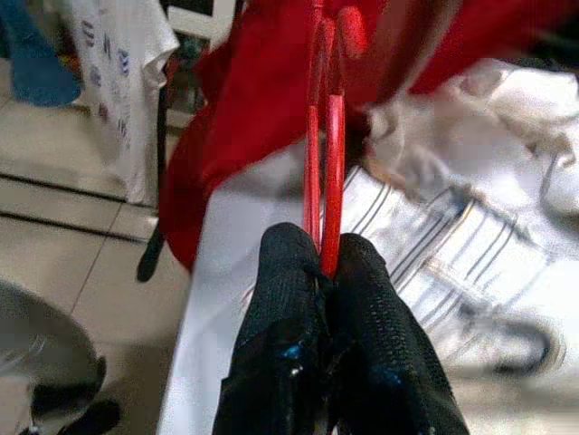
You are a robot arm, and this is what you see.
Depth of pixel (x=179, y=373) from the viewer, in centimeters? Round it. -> About 23 cm.
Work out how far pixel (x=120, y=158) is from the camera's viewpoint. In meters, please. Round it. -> Close to 1.05 m.
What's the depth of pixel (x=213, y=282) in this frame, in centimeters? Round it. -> 27 cm from the camera.
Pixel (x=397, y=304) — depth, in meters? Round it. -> It's about 0.07 m away.
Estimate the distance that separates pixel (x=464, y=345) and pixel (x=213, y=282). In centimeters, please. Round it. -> 17 cm or so.
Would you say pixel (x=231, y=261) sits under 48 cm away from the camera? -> Yes.
